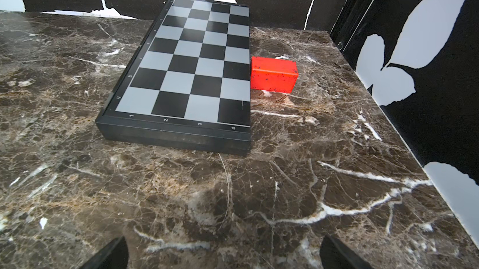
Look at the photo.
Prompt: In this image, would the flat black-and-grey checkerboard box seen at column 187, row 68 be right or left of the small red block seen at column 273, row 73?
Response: left

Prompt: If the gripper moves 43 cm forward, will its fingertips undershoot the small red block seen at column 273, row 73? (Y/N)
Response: N.

